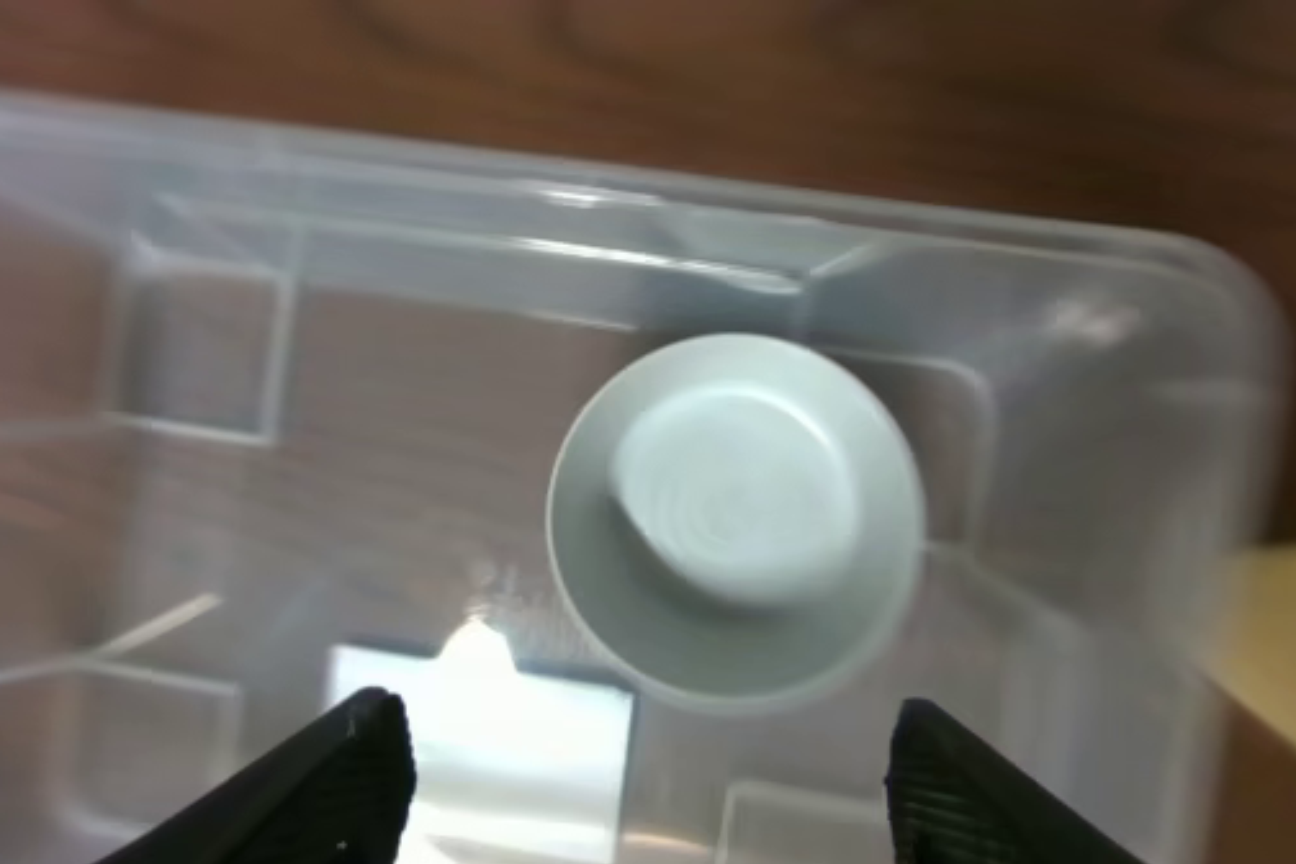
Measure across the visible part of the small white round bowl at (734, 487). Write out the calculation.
Actual span: about 12.5 cm
Opposite edges: (735, 335), (735, 711)
Apparent span = 711 - 335 = 376 px
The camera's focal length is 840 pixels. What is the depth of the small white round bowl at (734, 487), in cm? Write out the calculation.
Depth = focal length * actual span / apparent span = 840 * 12.5 / 376 = 27.9 cm
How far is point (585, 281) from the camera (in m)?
0.322
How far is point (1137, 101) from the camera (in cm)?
30.4
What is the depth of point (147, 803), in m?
0.347
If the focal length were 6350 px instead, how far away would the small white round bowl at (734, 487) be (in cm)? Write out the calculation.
Depth = focal length * actual span / apparent span = 6350 * 12.5 / 376 = 211.1 cm
